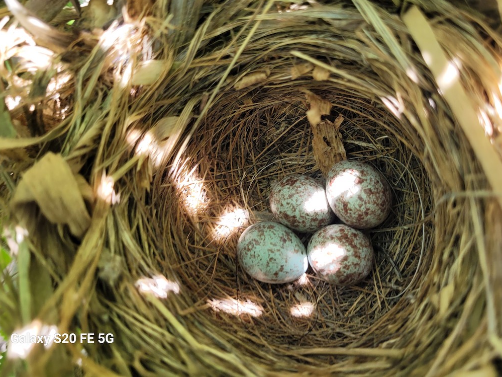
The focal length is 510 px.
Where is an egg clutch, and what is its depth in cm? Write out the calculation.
Position in the image: (320, 220)
Edges: (244, 270), (389, 184)
Apparent size = sqrt((389 - 244)**2 + (270 - 184)**2) = 169 px
Actual size ~ 5.9 cm
Depth = focal length * actual size / apparent size = 510 * 5.9 / 169 = 17.8 cm
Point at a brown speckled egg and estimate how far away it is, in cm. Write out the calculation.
Position in the image: (271, 253)
Edges: (239, 238), (305, 269)
Apparent size = sqrt((305 - 239)**2 + (269 - 238)**2) = 73 px
Actual size ~ 2.6 cm
Depth = focal length * actual size / apparent size = 510 * 2.6 / 73 = 18.2 cm
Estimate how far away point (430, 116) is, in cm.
14.8
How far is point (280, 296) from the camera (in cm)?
18.5
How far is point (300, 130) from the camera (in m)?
0.201
